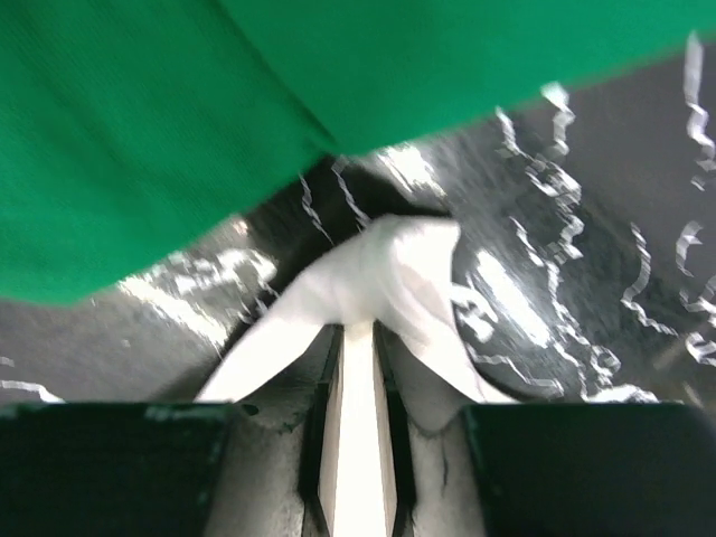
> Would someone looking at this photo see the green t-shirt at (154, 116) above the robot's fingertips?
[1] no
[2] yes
2
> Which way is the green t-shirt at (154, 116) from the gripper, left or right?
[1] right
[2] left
2
